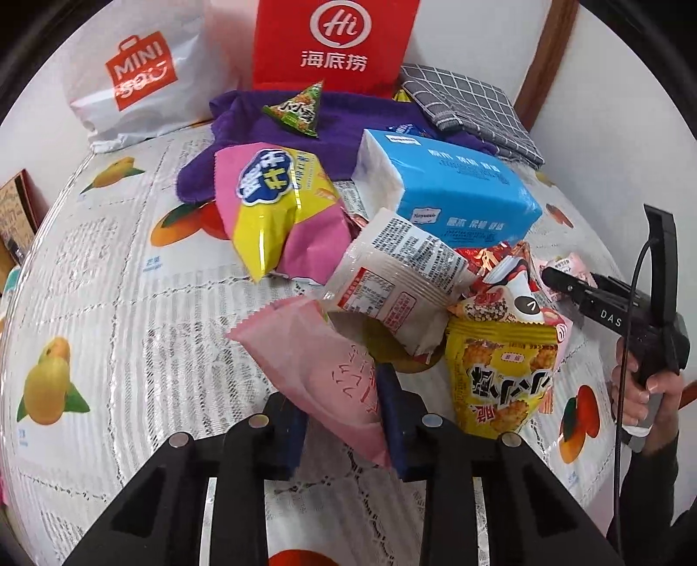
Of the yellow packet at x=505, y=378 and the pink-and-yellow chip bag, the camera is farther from the pink-and-yellow chip bag.
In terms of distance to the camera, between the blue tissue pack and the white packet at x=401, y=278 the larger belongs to the blue tissue pack.
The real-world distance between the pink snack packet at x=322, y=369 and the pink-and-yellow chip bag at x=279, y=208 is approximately 3.3 inches.
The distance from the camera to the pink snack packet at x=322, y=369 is 3.6 inches.
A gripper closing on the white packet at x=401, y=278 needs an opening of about 2.5 inches.
